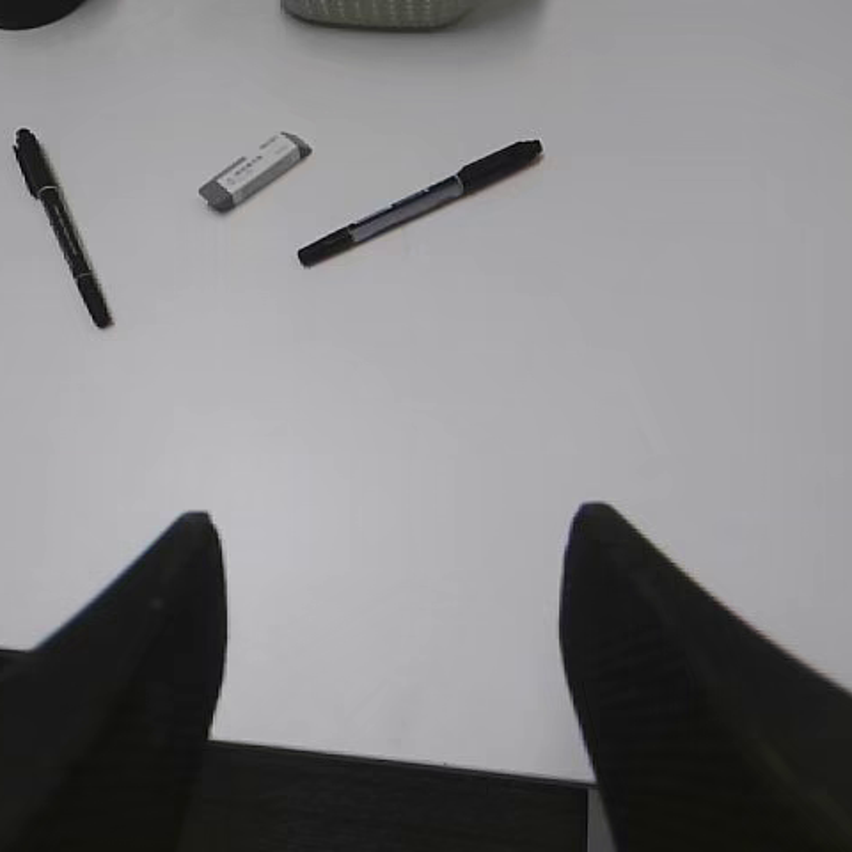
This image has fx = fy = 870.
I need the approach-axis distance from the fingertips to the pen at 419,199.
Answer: 0.334m.
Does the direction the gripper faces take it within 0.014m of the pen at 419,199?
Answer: No.
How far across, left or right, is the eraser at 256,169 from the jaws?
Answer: 0.064m to the left.
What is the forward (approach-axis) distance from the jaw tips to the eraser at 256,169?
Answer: 0.354m.
